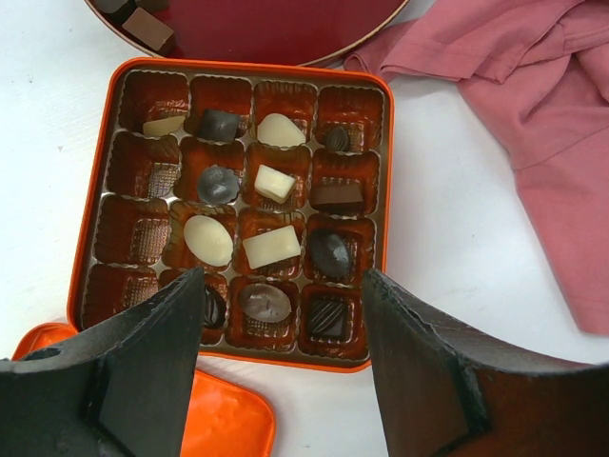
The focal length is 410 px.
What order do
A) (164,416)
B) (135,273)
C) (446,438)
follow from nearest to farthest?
(446,438), (164,416), (135,273)

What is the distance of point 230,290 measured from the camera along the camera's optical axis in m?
0.262

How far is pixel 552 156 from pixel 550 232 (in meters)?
0.053

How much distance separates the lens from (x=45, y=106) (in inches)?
12.36

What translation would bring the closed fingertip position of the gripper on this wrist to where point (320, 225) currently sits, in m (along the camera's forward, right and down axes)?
(0.128, 0.019, -0.020)

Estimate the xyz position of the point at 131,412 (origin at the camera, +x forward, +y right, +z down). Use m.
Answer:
(0.078, -0.033, 0.036)

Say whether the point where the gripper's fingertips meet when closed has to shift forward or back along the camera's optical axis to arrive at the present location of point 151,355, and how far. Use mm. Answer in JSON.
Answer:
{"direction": "back", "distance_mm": 60}

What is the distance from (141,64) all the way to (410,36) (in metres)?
0.184

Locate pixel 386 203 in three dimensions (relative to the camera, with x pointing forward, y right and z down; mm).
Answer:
(246, 48, -15)

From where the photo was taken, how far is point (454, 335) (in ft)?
0.285

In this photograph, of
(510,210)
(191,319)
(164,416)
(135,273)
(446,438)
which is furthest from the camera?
(510,210)

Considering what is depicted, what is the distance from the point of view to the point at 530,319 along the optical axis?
0.294m

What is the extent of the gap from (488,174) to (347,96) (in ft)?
0.404

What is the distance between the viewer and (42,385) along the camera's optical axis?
4.9 centimetres

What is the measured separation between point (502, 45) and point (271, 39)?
0.170 metres

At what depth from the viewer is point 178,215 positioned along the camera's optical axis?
0.263 metres

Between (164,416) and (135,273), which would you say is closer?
(164,416)

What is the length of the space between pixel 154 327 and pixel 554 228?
295mm

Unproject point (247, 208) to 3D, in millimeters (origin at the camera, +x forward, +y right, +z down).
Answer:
(264, -37, -13)

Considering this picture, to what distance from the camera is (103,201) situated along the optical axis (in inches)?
9.78

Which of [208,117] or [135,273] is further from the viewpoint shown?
[208,117]

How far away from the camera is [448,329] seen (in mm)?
91

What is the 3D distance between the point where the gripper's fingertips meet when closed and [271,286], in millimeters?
124

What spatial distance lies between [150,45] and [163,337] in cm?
27.7

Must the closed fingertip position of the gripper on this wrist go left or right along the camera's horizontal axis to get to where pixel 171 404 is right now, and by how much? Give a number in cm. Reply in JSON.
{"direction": "left", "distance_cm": 2.6}

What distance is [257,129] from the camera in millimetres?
289
